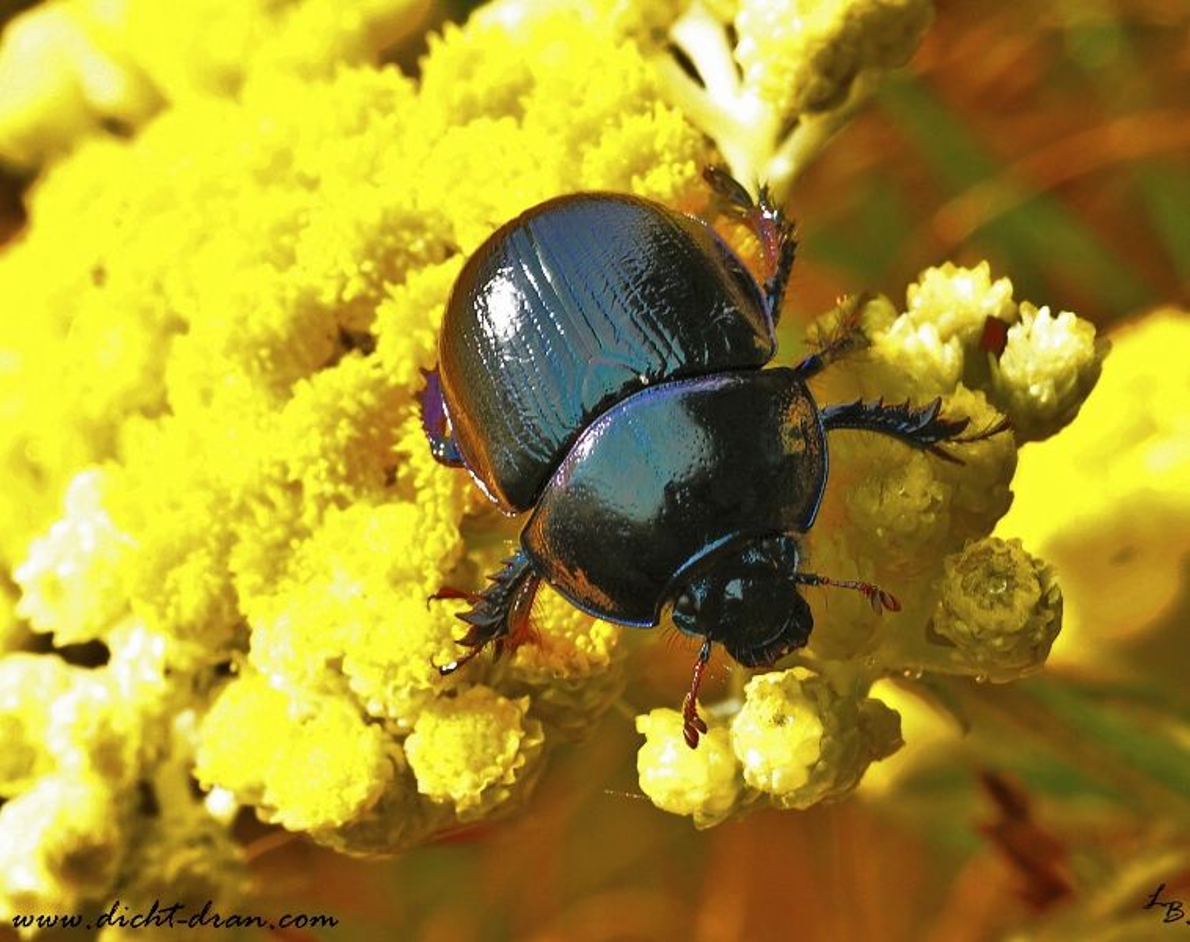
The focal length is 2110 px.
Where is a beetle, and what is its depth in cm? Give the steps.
Position in the image: (644, 423)
Edge pixels: (536, 206), (771, 663)
Size in pixels = √((771 - 536)² + (663 - 206)²) = 514 px
Real size ≈ 1.7 cm
Distance from the camera = focal length × real size / size in pixels = 2110 × 1.7 / 514 = 7.0 cm
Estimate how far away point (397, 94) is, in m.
0.081
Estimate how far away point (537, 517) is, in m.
0.071
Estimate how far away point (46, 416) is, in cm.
8.4
